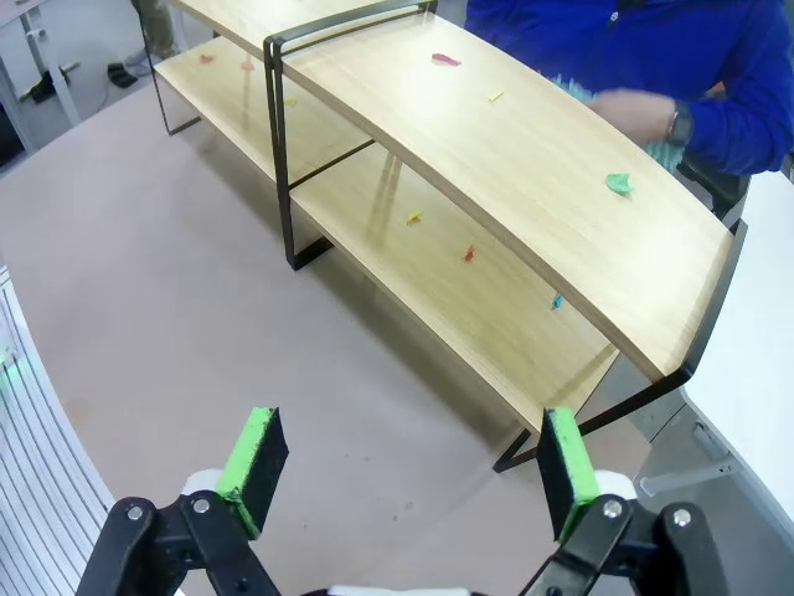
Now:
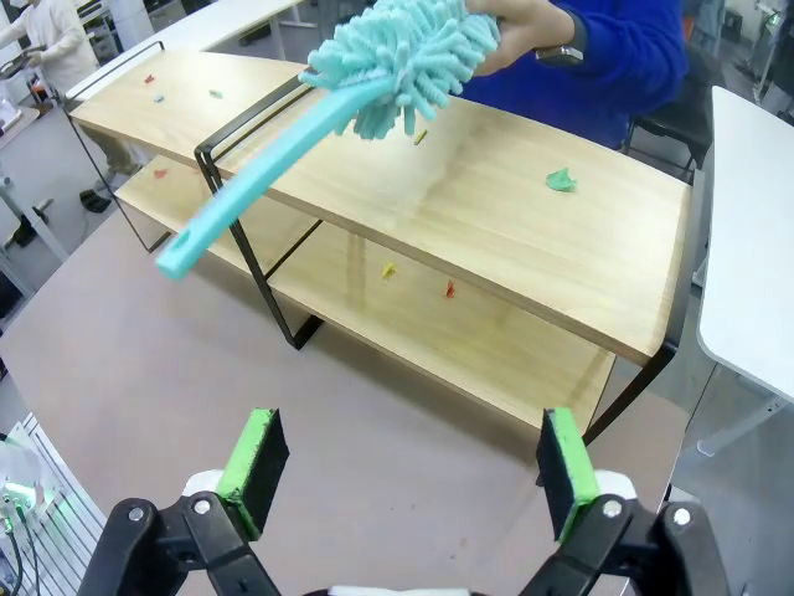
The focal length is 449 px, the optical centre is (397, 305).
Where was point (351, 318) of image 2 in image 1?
[366, 253]
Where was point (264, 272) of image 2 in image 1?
[289, 182]
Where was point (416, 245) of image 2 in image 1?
[471, 197]
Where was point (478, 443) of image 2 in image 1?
[447, 412]
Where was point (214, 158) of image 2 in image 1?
[282, 52]
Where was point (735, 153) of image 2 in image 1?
[760, 220]
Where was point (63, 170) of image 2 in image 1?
[99, 38]
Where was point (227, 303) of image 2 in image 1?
[236, 205]
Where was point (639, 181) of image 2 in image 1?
[688, 211]
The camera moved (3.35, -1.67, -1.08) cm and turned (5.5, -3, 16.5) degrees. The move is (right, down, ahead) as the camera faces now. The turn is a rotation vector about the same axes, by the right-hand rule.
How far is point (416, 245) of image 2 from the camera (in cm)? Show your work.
Same point in image 1: (471, 197)
Lens distortion: small
Without the rotation = (471, 197) rotated by (-5.5, 3, -16.5) degrees = (466, 221)
Shift in x = 466 - 416 = 50 px
Pixels from centre = 466 - 397 = 69 px
Depth = (focal length · move right - pixels from centre · move ahead) / shift = (449 · 3.35 - 69 · (-1.08)) / 50 = (1504.15 - (-74.52)) / 50 = 1578.67 / 50 = 31.6 cm
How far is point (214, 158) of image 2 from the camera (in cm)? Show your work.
Same point in image 1: (282, 52)
Lens distortion: too large to triangulate
Estimated depth ≈ 37.5 cm
